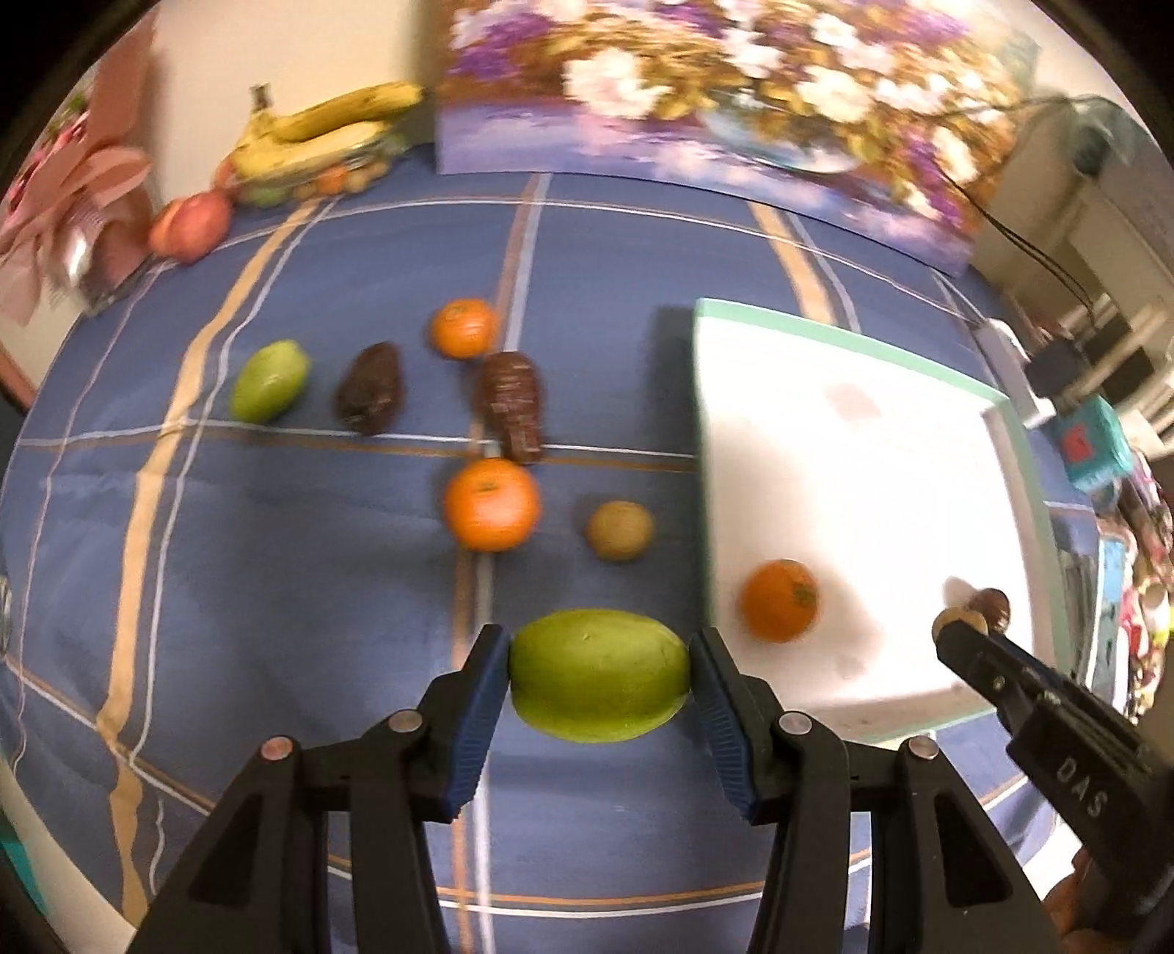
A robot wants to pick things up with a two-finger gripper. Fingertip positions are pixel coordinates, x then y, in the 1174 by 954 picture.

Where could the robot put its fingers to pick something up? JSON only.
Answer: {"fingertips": [[249, 450], [310, 343]]}

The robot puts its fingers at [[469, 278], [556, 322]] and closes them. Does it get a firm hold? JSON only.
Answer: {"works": false, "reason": "misses"}

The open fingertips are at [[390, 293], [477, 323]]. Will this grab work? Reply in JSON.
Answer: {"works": false, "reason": "finger_hits_object"}

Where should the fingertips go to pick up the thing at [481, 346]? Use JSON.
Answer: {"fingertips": [[416, 349], [514, 327]]}

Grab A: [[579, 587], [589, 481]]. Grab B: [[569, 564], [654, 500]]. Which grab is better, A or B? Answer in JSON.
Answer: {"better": "B", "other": "slips"}

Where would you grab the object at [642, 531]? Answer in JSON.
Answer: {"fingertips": [[599, 470], [636, 605]]}

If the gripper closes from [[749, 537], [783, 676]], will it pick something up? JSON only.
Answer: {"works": true}

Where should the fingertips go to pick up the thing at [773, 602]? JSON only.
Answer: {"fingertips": [[746, 547], [788, 666]]}

